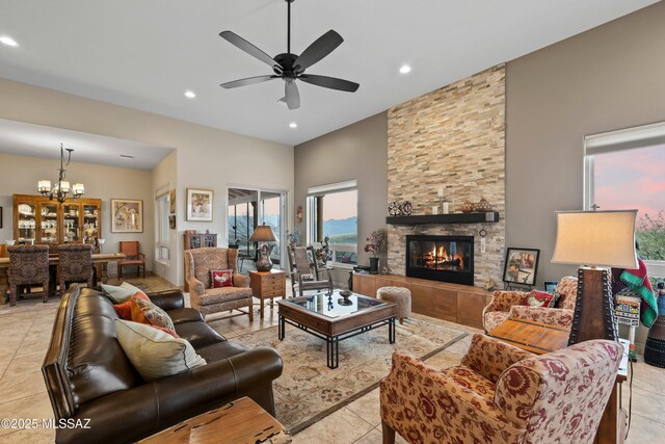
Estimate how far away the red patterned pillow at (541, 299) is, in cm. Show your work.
Edges: (525, 296), (557, 301)
Physical size ≈ 32.2 cm
Size in pixels = √((557 − 525)² + (301 − 296)²) = 32 px
Focal length ≈ 290 px
Distance = focal length × physical size / size in pixels = 290 × 32.2 / 32 = 291.8 cm
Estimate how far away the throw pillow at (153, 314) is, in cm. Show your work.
Edges: (131, 298), (175, 332)
Physical size ≈ 38.0 cm
Size in pixels = √((175 − 131)² + (332 − 298)²) = 56 px
Distance = focal length × physical size / size in pixels = 290 × 38.0 / 56 = 196.8 cm
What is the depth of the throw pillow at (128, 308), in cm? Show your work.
Edges: (113, 306), (149, 298)
Physical size ≈ 26.5 cm
Size in pixels = √((149 − 113)² + (306 − 298)²) = 37 px
Distance = focal length × physical size / size in pixels = 290 × 26.5 / 37 = 207.7 cm
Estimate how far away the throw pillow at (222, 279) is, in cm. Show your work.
Edges: (210, 278), (232, 278)
Physical size ≈ 31.4 cm
Size in pixels = 232 − 210 = 22 px
Distance = focal length × physical size / size in pixels = 290 × 31.4 / 22 = 413.9 cm
